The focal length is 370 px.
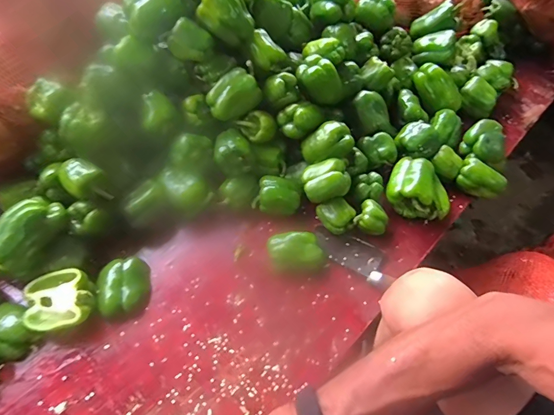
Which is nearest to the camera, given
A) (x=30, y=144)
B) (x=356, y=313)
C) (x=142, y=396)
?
(x=142, y=396)

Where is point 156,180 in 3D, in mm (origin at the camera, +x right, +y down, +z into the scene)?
(-211, -48, 667)

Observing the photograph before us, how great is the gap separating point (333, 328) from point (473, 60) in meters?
0.77

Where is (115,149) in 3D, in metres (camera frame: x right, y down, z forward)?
(-0.271, -0.098, 0.641)

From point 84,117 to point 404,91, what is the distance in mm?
637

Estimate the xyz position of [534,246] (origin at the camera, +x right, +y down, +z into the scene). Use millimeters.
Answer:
(730, 110, 999)

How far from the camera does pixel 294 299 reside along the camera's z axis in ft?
1.96

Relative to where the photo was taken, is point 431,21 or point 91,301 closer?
point 91,301

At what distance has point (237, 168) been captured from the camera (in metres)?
0.66

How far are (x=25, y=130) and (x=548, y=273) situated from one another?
1030 mm

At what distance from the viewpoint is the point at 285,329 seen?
577 mm

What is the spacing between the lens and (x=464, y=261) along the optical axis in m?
0.95

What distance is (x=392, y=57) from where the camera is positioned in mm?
843

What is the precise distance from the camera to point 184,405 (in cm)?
51.2

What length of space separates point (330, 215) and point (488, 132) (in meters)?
0.39

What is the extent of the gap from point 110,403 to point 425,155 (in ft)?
2.21

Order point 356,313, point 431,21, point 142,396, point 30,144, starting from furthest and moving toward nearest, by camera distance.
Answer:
point 431,21
point 30,144
point 356,313
point 142,396

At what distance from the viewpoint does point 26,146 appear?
650 millimetres

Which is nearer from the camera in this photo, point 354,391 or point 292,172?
point 354,391

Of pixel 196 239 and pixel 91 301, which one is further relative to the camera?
pixel 196 239

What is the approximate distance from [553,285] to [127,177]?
865mm

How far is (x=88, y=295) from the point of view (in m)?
0.57

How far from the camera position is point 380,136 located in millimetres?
713
